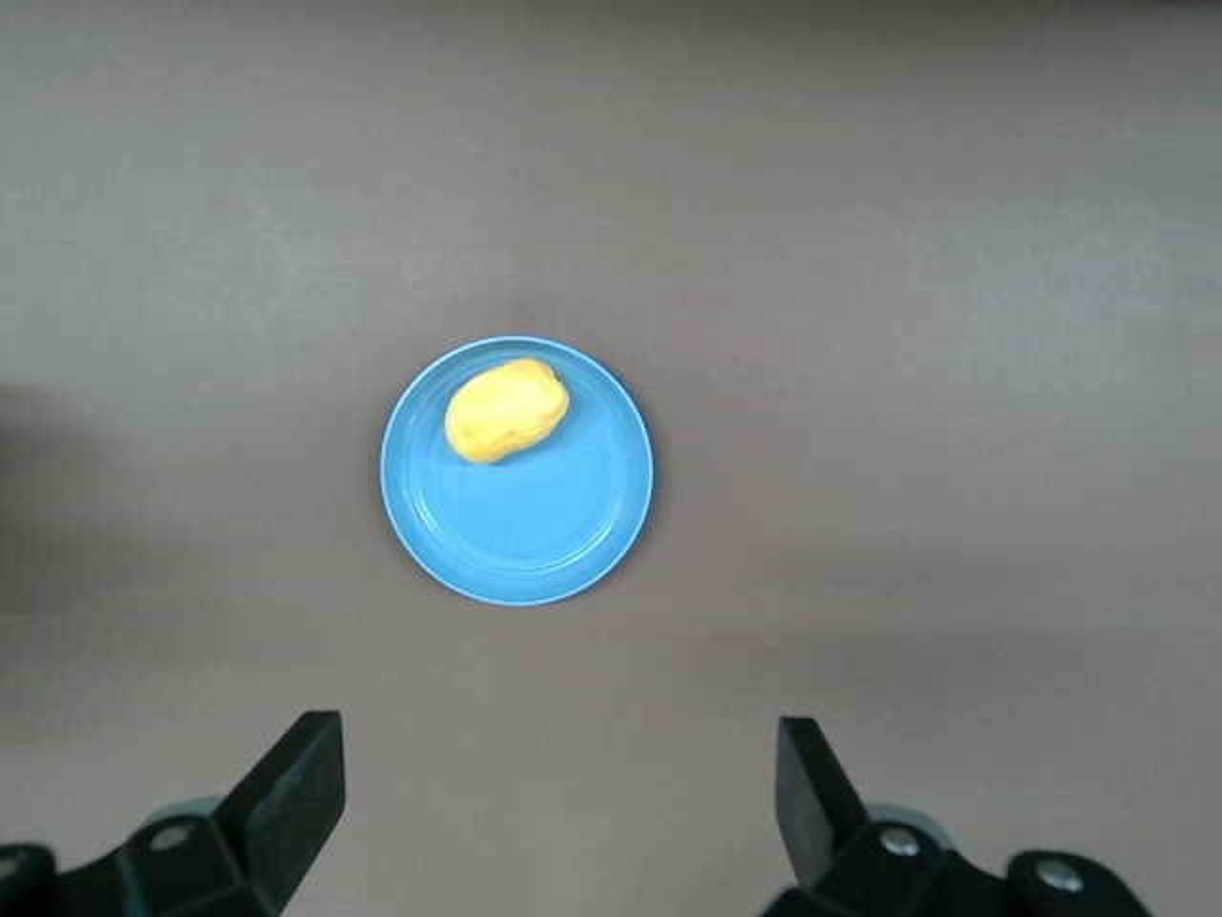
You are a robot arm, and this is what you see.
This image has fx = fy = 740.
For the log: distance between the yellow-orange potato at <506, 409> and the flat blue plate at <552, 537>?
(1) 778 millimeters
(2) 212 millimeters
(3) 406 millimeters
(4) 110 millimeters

(4)

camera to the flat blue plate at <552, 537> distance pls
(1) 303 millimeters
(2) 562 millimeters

(2)

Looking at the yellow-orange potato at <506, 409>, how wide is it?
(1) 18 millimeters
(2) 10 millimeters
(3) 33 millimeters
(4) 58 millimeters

(4)

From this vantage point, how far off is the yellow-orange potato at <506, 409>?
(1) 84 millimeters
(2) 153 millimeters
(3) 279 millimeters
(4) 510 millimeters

(4)

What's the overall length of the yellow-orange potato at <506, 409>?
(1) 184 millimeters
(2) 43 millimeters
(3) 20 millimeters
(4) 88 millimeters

(4)

